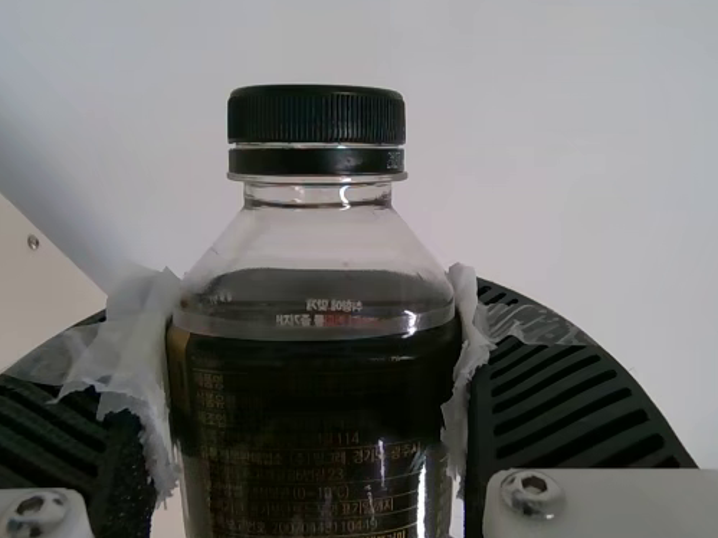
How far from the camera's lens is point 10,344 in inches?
20.60

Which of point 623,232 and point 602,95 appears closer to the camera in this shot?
point 602,95

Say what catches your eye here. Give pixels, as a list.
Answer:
- bottle (321, 439)

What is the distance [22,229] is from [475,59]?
467 mm

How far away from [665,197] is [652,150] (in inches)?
3.25

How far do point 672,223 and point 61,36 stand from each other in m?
0.678

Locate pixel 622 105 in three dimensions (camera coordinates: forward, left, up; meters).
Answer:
(0.542, -0.256, 0.159)

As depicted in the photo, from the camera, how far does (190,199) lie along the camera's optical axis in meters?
0.616

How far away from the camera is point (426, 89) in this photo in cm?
51.5

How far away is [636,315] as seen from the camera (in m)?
0.848

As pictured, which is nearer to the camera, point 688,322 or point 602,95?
point 602,95

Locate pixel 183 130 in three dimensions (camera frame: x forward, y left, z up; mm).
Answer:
(541, 169, 133)

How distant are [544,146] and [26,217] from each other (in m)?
0.532

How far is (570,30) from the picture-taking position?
478 millimetres

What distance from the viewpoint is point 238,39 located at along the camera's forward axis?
468 millimetres

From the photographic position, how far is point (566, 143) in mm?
573

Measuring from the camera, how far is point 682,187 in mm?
631

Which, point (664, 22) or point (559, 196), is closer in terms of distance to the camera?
point (664, 22)
